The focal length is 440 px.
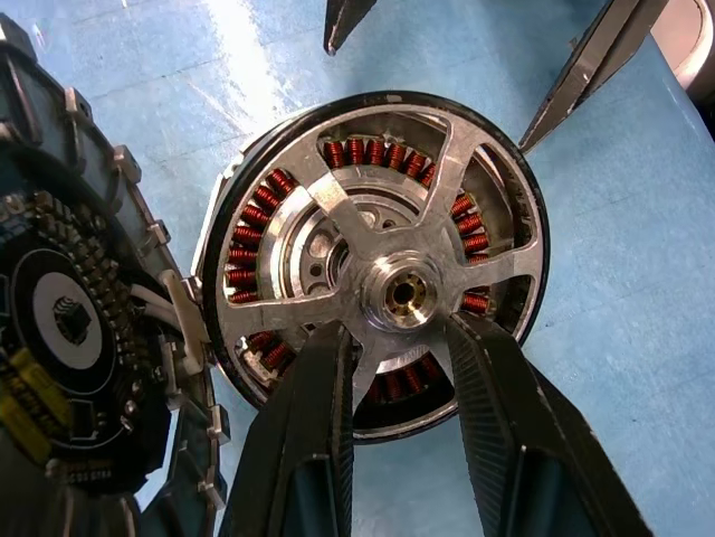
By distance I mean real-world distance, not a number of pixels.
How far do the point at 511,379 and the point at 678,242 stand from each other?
132 millimetres

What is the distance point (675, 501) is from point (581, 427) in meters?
0.12

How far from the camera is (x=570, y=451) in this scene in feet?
0.20

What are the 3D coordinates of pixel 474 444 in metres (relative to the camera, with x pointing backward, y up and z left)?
(-0.077, -0.030, -0.020)

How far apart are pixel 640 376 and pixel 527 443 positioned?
120 mm

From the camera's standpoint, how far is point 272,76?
0.17 m

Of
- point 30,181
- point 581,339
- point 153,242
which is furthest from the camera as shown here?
point 581,339

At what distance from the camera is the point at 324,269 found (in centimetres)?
11.4

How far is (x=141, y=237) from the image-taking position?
96mm

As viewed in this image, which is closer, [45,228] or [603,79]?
[45,228]

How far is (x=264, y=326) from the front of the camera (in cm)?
10.2

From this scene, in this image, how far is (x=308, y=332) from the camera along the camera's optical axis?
10.9 cm

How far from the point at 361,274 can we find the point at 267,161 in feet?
0.11

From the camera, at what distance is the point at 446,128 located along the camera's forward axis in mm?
106

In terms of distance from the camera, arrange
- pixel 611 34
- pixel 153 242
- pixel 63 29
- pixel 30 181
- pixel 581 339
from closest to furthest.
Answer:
pixel 30 181, pixel 153 242, pixel 611 34, pixel 581 339, pixel 63 29

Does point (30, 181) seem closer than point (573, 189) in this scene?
Yes

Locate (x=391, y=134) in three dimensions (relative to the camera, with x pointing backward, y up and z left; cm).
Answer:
(-11.3, 3.5, -0.9)

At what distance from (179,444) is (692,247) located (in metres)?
0.18

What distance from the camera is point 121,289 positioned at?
90mm

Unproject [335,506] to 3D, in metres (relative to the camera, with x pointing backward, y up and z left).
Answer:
(-0.063, -0.034, 0.003)

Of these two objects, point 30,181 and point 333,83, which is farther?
point 333,83

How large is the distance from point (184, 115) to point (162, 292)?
0.327ft

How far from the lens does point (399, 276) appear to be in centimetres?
9.7
